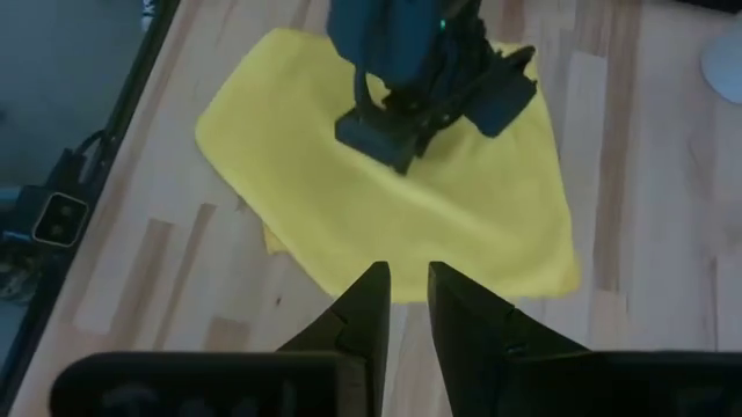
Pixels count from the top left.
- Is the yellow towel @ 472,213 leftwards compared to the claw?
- No
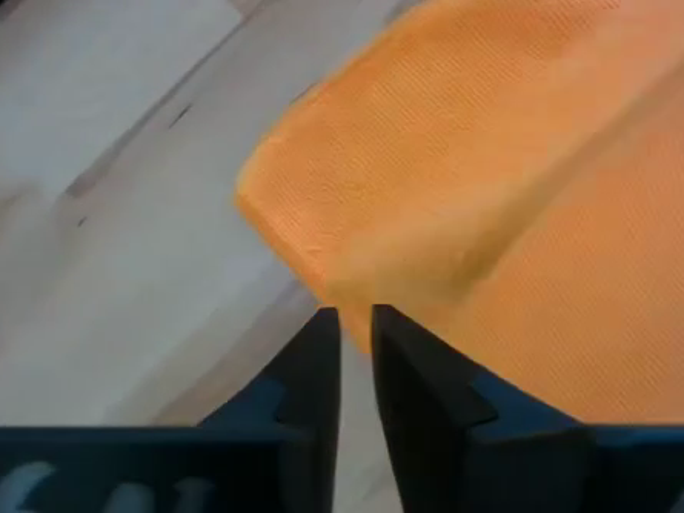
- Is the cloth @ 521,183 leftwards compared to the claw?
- No
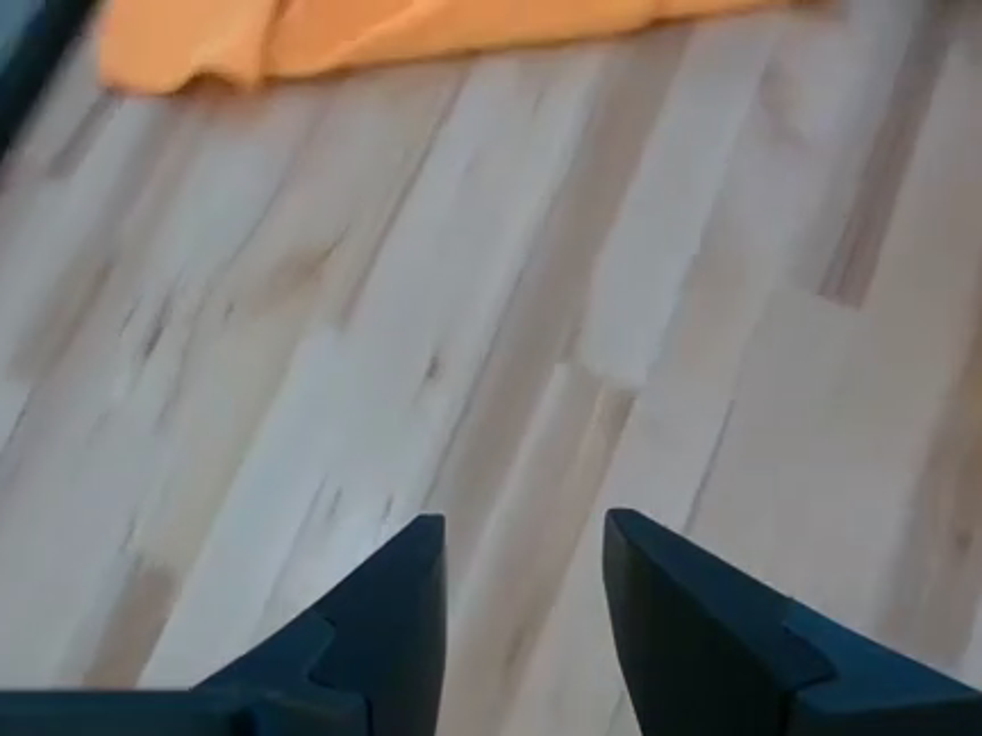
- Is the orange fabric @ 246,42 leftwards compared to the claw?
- Yes
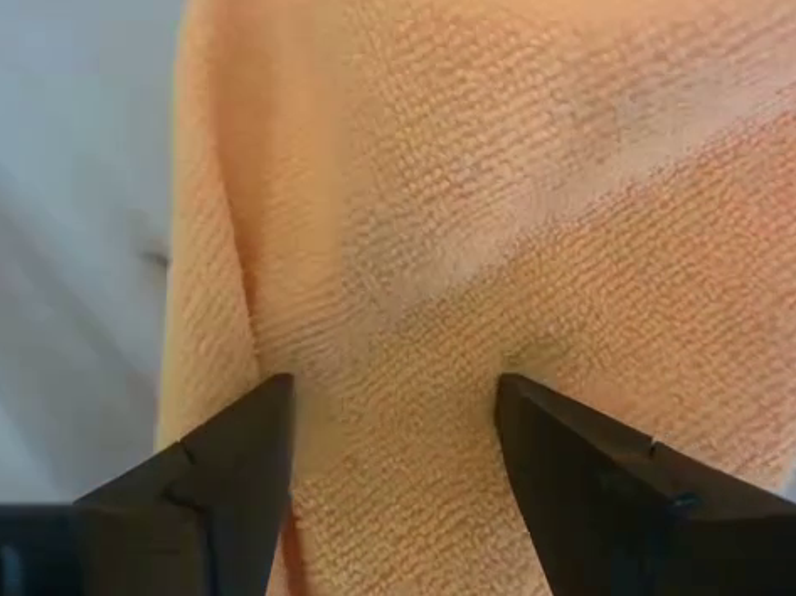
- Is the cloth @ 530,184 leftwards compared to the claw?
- No
